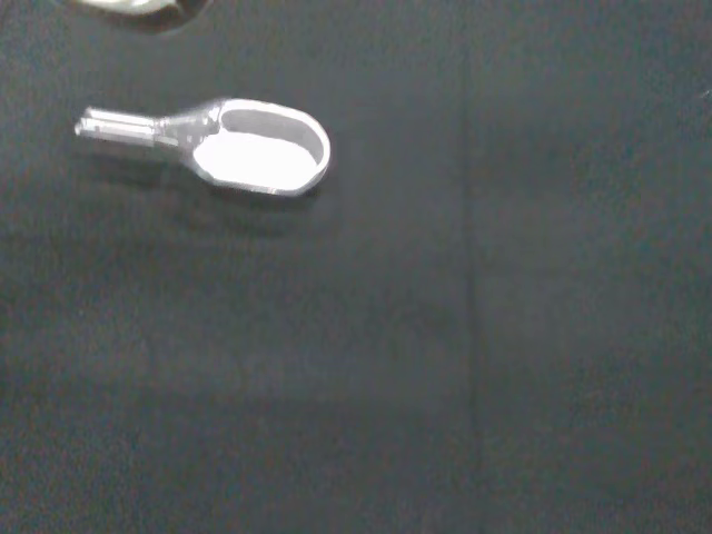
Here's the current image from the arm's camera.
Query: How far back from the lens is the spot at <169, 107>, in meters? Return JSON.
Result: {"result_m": 0.304}
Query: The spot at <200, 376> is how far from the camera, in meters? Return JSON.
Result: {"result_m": 0.246}
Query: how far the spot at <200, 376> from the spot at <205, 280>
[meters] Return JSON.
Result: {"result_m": 0.039}
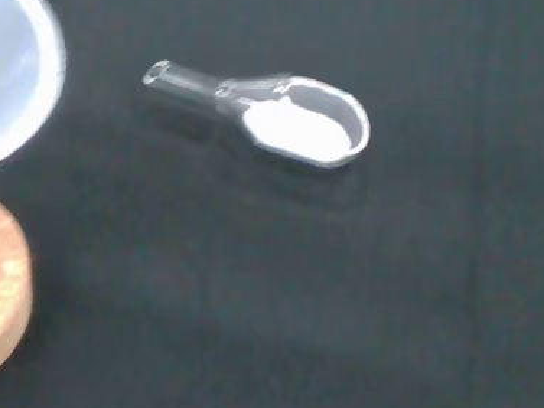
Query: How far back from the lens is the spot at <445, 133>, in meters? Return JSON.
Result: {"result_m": 0.438}
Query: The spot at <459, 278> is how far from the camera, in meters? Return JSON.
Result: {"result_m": 0.400}
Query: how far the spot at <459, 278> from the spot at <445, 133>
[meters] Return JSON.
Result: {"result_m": 0.079}
